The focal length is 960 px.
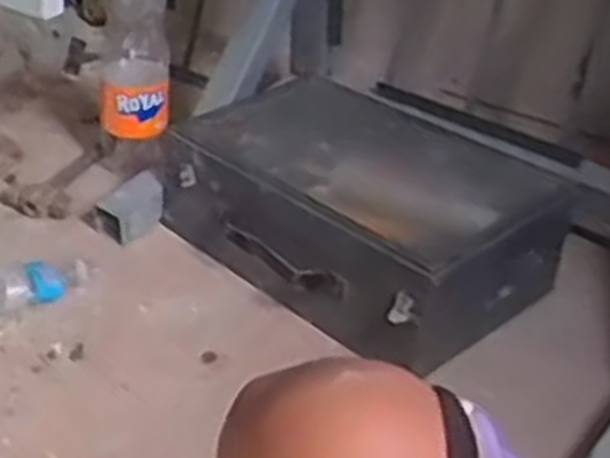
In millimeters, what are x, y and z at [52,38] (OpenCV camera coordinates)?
(-482, -364, 1788)

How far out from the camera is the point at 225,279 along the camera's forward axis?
128.1cm

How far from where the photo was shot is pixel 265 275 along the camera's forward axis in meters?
1.229

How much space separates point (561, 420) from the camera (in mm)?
1165

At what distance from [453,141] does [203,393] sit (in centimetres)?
51.9

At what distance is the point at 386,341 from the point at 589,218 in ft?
1.428

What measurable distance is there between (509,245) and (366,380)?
0.784 metres

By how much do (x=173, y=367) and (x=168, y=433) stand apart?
0.312 feet

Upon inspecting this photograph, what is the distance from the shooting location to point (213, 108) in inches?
54.08

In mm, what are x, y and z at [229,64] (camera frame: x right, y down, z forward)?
(-108, -237, 1395)

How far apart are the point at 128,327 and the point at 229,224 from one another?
0.594ft

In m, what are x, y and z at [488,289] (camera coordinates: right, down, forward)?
(0.202, 0.065, 1.224)

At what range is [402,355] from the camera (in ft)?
3.714

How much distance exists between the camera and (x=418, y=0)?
167.9 centimetres

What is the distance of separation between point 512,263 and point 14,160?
2.389 feet

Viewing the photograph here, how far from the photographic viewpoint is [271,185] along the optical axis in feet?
3.866

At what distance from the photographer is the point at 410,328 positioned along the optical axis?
3.634 ft

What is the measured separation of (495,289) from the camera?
1230 millimetres
